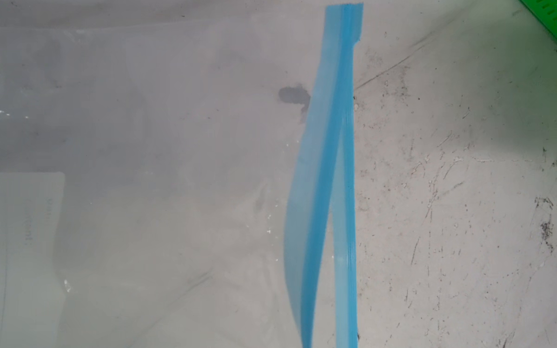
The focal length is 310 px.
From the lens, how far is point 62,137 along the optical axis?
20.8cm

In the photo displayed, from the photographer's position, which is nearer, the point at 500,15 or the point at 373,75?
the point at 373,75

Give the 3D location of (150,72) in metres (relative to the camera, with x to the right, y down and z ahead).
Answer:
(-0.081, -0.061, 0.222)

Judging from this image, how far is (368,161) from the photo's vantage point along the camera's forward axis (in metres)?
0.240

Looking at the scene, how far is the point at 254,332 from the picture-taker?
0.209 meters

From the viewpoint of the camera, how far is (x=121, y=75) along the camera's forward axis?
0.718 feet

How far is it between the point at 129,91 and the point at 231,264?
0.123m

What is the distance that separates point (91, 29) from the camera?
0.220 meters

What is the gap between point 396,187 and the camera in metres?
0.241

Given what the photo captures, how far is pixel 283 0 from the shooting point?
9.64 inches

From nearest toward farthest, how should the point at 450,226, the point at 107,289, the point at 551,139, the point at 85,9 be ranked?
1. the point at 107,289
2. the point at 85,9
3. the point at 450,226
4. the point at 551,139

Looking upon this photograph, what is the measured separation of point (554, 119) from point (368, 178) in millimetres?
207

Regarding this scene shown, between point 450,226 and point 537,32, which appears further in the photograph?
point 537,32

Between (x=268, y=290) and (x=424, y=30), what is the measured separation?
235 mm

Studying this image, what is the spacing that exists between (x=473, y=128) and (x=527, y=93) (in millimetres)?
73

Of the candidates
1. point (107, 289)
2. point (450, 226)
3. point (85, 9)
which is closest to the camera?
point (107, 289)

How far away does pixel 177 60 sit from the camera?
8.90 inches

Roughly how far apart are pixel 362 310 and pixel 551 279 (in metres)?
0.191

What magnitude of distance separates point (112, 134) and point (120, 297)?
0.312 feet

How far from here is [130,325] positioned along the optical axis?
199 mm

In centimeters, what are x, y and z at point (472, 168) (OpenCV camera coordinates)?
(16.8, -0.4, 25.6)

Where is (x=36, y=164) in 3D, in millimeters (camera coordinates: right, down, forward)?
(-141, -4, 204)

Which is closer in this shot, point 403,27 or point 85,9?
point 85,9
